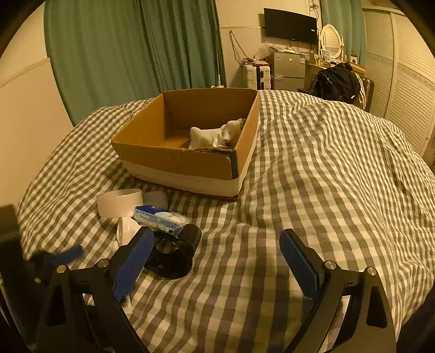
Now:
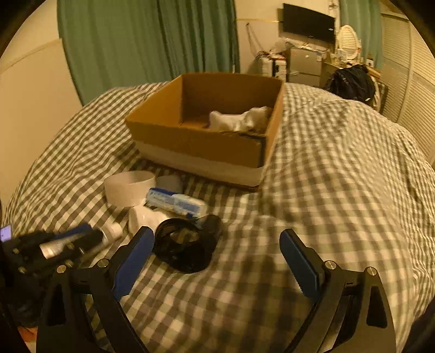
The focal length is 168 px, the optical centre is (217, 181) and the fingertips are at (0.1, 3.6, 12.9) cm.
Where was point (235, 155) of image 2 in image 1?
[210, 170]
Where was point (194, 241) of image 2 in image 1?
[178, 249]
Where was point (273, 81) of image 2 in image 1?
[248, 93]
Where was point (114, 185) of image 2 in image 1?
[106, 198]
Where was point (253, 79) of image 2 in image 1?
[229, 92]
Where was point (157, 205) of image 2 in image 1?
[143, 222]
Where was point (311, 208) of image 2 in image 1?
[283, 213]
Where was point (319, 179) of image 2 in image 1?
[293, 185]
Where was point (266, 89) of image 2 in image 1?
[241, 101]
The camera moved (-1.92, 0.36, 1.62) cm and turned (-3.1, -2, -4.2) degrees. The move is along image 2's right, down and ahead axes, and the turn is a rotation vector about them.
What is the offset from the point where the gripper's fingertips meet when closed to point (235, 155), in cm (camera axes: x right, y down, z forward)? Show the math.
In image 1: (210, 170)
Lens distortion: small
Without the rotation = (210, 170) rotated by (3.1, 2, 4.2) degrees = (217, 161)
Parallax in x = 217 - 235 = -18 px
Pixels from centre = 217 - 217 = 0 px
Depth = (focal length * move right - pixels from centre * move ahead) / parallax = (168 * (-1.92) - 0 * 1.62) / (-18) = (-322.56 - 0) / (-18) = -322.56 / (-18) = 17.9 cm
Right of the camera = (x - centre x) * depth / focal length = (235 - 217) * 17.9 / 168 = 1.9 cm
Down from the camera = (y - centre y) * depth / focal length = (155 - 181) * 17.9 / 168 = -2.8 cm
Offset = (right, down, depth) - fingertips = (1.9, -2.8, 17.9) - (0.1, 3.6, 12.9) = (1.8, -6.4, 5.0) cm
Between the fingers? no
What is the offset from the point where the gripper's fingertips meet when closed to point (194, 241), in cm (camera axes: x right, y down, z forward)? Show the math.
In image 1: (178, 249)
Lens distortion: too large to triangulate
Depth ~ 14.4 cm
Right of the camera ~ -2.0 cm
Down from the camera ~ 5.5 cm
Offset = (right, down, depth) - fingertips = (-2.0, 5.5, 14.4) - (0.1, 3.6, 12.9) = (-2.1, 1.9, 1.5) cm
Between the fingers? no
